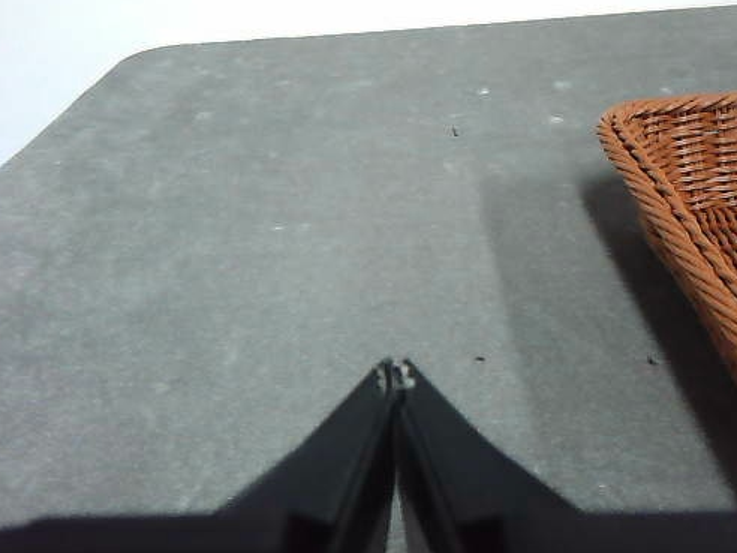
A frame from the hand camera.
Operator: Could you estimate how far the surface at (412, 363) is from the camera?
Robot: 30.4 centimetres
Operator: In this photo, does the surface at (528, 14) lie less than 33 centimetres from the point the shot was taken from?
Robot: No
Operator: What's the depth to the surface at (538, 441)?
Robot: 26.3 centimetres
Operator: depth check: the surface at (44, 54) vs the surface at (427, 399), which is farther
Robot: The surface at (44, 54)
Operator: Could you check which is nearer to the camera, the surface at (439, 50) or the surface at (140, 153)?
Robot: The surface at (140, 153)
